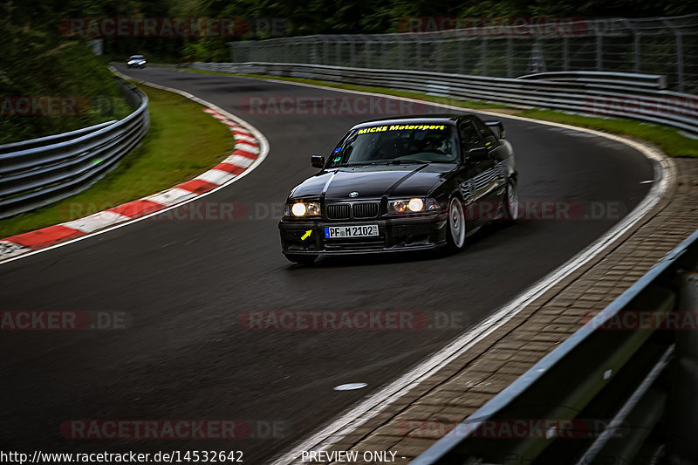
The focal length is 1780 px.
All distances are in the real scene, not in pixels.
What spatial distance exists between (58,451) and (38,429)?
770 millimetres

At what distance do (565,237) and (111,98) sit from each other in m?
36.5

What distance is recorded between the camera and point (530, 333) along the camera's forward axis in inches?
468

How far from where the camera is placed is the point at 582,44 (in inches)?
1994

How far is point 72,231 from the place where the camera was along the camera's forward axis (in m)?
25.0

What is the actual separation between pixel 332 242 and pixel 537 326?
569cm

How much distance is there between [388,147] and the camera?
1973 centimetres

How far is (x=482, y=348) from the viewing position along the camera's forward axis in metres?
11.4

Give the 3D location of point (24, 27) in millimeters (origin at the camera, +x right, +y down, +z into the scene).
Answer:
(-7514, -4753, 41219)

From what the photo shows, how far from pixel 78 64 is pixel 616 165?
33.5 meters

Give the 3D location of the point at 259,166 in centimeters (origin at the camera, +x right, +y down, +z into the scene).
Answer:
(-174, -129, 3456)

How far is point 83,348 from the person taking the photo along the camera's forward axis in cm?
1316

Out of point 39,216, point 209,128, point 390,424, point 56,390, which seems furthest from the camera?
point 209,128

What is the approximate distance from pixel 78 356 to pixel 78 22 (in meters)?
46.3

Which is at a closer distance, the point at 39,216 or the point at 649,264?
the point at 649,264

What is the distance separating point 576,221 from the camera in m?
20.7

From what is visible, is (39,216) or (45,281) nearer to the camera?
(45,281)

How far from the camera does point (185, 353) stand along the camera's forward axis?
12320mm

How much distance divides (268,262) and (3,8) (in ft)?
83.1

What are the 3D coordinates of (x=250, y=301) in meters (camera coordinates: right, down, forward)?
(-0.85, 0.60, 15.37)

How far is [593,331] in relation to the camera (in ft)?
17.4

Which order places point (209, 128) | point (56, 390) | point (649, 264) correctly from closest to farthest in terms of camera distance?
point (56, 390) < point (649, 264) < point (209, 128)

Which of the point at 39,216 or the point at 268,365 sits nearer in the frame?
the point at 268,365
